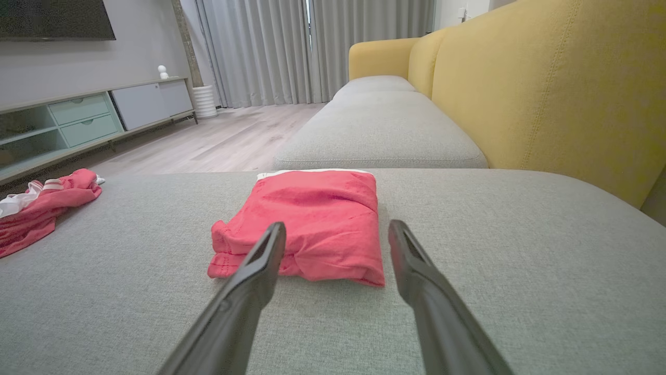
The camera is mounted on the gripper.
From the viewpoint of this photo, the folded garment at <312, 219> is 23.7 centimeters away.
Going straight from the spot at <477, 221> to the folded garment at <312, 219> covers 19.2 centimeters.
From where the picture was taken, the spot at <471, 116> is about 78.7 centimeters away.
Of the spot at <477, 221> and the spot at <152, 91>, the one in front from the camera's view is the spot at <477, 221>.
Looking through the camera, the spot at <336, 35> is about 322.1 centimeters away.
